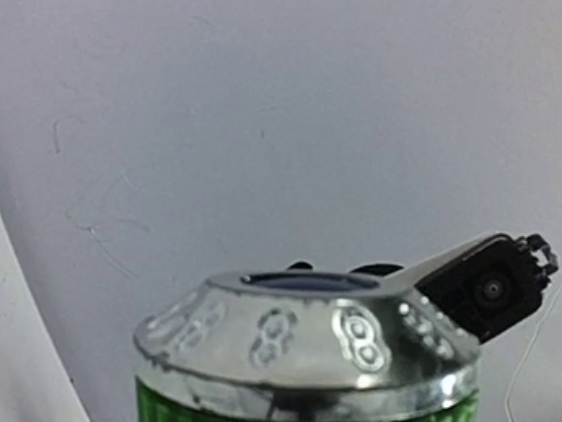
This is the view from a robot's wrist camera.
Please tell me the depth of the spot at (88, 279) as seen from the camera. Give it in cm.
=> ~74.7 cm.
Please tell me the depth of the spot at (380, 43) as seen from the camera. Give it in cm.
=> ~71.3 cm.
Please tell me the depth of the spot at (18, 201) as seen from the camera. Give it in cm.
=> ~74.7 cm.
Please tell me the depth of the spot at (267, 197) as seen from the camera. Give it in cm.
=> ~73.0 cm.
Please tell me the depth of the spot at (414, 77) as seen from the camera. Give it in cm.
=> ~71.1 cm.
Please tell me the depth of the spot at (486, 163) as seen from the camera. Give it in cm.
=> ~70.7 cm.
